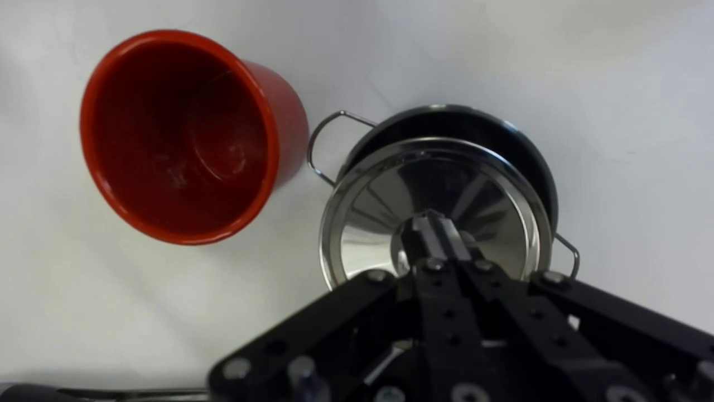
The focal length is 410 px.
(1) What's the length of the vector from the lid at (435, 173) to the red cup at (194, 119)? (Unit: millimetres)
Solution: 162 mm
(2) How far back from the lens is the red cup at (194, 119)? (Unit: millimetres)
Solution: 255 mm
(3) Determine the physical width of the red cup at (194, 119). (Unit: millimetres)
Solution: 90 mm
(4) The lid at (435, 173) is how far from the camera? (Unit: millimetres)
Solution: 175 mm
